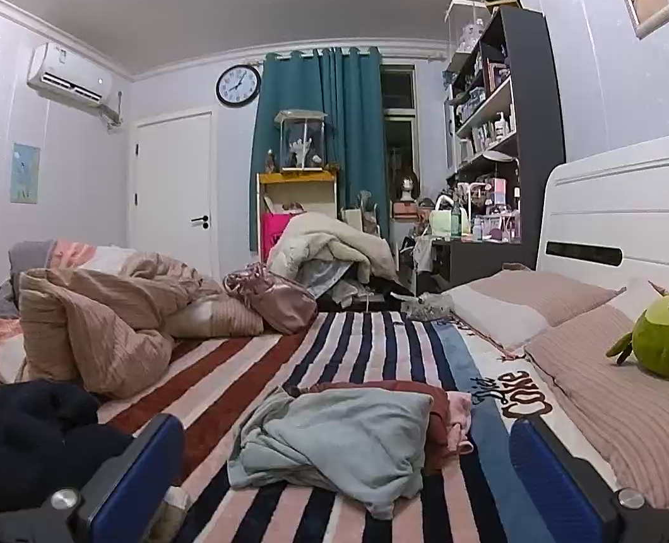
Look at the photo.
The estimated depth of point (350,14) from the camera is 259cm.
From the viewpoint, point (460,318) is farther than point (162,318) by approximately 32cm.
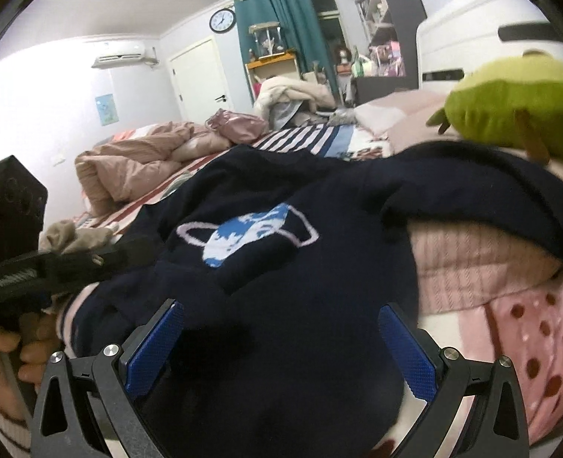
The estimated depth of point (445,195) from the camera is 18cm.
From the viewpoint, point (326,46) is farther than point (348,286) by approximately 191cm.
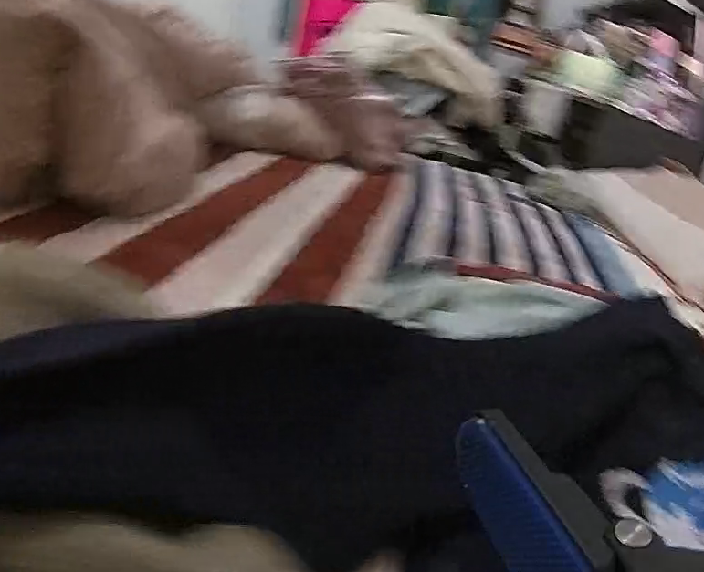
The estimated depth of point (52,506) from the camera is 14cm.
From the viewpoint, point (593,2) is farther than point (201,171) by approximately 162cm.
